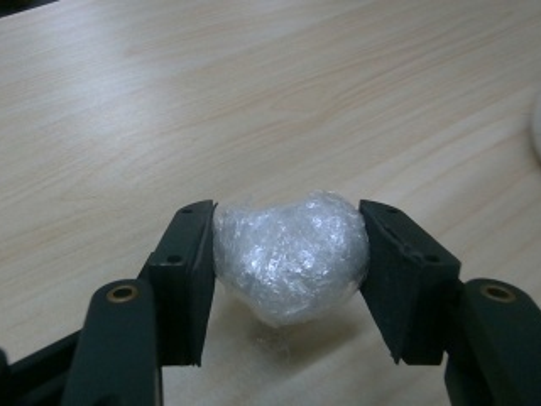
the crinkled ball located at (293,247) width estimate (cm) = 4
